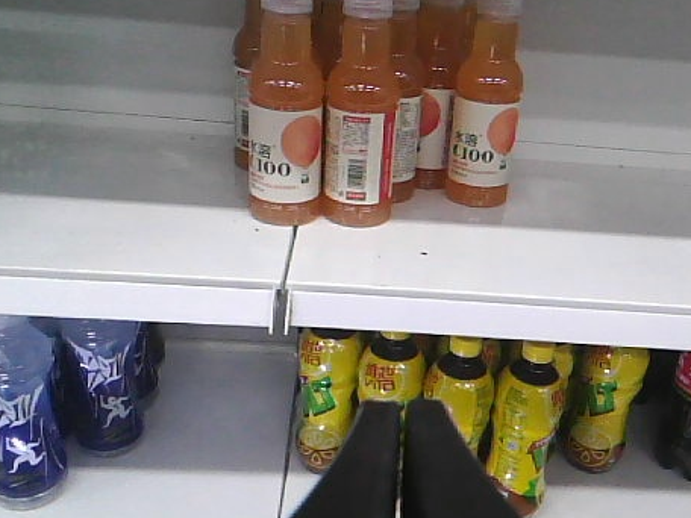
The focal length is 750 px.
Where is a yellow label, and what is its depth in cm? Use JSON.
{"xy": [528, 409], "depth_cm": 70.5}
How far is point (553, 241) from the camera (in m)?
0.685
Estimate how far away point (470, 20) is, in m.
0.703
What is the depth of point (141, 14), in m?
0.804
